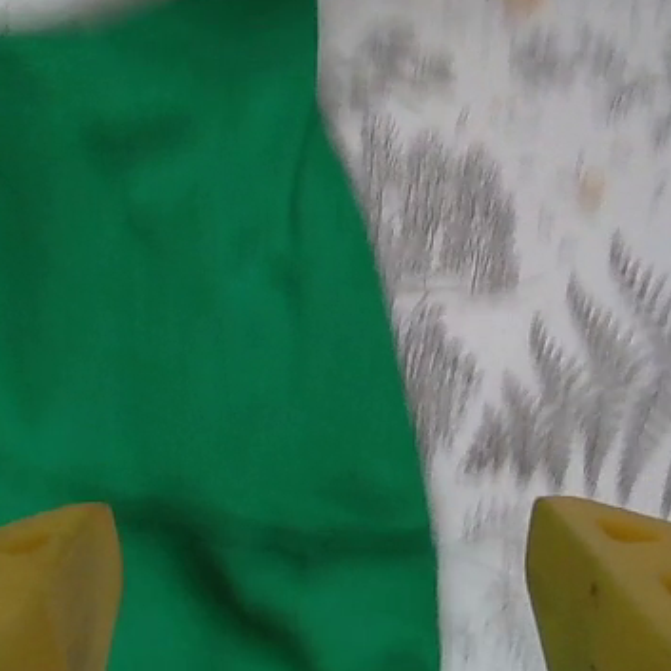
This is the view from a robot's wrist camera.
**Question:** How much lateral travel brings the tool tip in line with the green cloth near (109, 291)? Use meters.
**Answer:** 0.054 meters left

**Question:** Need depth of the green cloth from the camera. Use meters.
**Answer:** 0.194 meters

